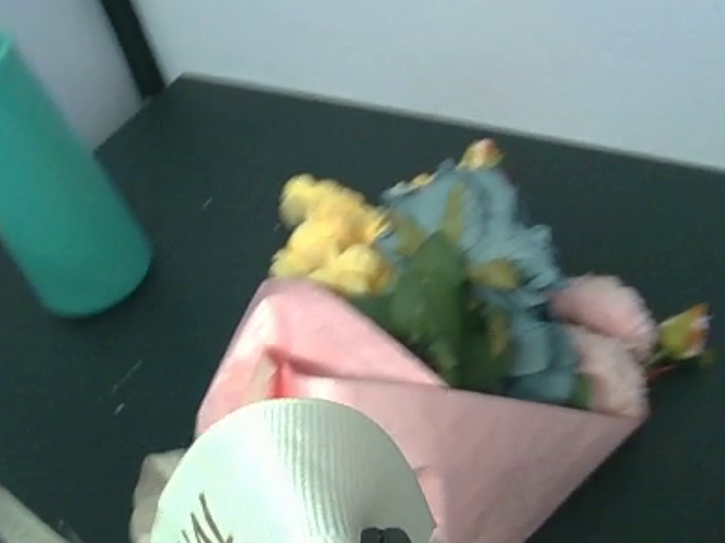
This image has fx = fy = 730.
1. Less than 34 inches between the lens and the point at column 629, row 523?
Yes
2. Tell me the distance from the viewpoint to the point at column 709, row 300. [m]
0.497 meters
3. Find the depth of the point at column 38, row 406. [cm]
53.5 centimeters
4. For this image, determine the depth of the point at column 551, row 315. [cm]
44.5 centimeters
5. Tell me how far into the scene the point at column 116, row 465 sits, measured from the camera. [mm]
485 millimeters
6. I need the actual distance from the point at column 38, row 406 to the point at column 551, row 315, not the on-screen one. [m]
0.378 meters
